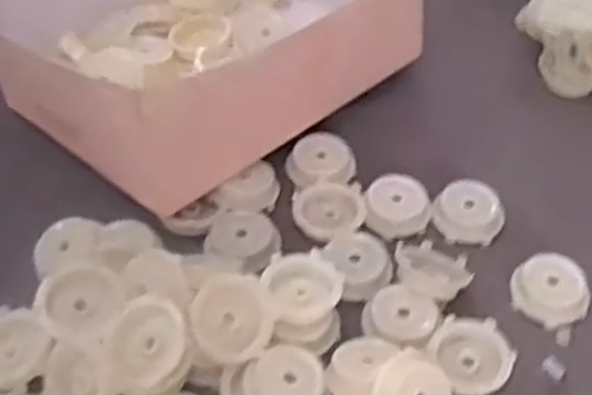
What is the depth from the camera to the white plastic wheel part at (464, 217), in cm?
63.6
